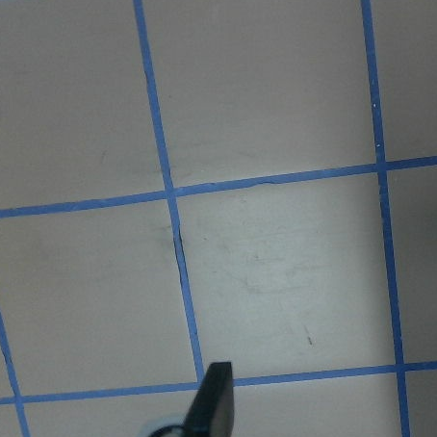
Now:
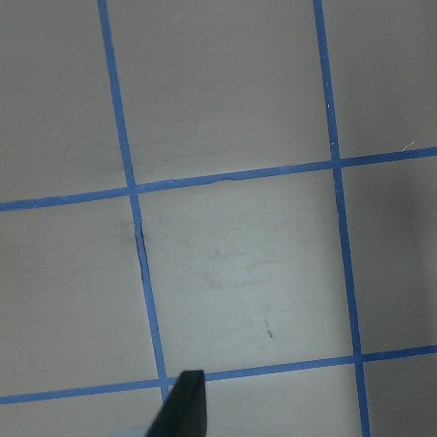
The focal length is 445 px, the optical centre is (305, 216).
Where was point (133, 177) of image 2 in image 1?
[170, 180]
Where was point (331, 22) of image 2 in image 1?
[379, 14]
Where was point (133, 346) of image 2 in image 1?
[172, 349]
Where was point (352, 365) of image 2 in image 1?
[394, 374]
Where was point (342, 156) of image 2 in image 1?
[387, 159]
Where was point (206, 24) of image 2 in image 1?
[245, 19]
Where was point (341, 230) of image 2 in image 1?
[385, 236]
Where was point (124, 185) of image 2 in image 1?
[162, 188]
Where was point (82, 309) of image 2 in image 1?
[121, 312]
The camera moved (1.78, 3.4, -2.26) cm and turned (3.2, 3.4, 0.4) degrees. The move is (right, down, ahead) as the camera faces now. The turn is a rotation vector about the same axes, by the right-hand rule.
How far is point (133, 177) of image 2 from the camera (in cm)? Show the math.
In image 1: (170, 180)
Lens distortion: small
With the camera's turn undone = (170, 180) rotated by (-3.2, -3.4, -0.4) degrees = (141, 206)
Disparity in y = 206 - 177 = 29 px
Pixels from centre = 206 - 216 = -10 px
Depth = (focal length · move down - pixels from centre · move ahead) / disparity = (445 · 3.4 - (-10) · (-2.26)) / 29 = (1513 - 22.6) / 29 = 1490.4 / 29 = 51.4 cm
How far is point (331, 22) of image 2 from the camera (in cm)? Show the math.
In image 1: (379, 14)
Lens distortion: small
With the camera's turn undone = (379, 14) rotated by (-3.2, -3.4, -0.4) degrees = (349, 44)
Disparity in y = 44 - 22 = 22 px
Pixels from centre = 44 - 216 = -172 px
Depth = (focal length · move down - pixels from centre · move ahead) / disparity = (445 · 3.4 - (-172) · (-2.26)) / 22 = (1513 - 388.72) / 22 = 1124.28 / 22 = 51.1 cm
